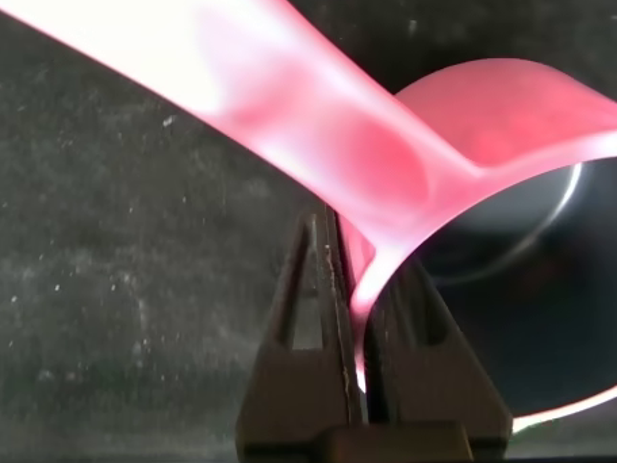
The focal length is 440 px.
* **relative depth pixel 95,214 wrt pixel 119,81:** 2.4 centimetres
* **farther of pixel 81,194 and pixel 3,30:** Pixel 81,194
* **depth to pixel 575,433:** 26.5 centimetres
* **nearer item, pixel 131,195 vs pixel 351,35:** Pixel 351,35
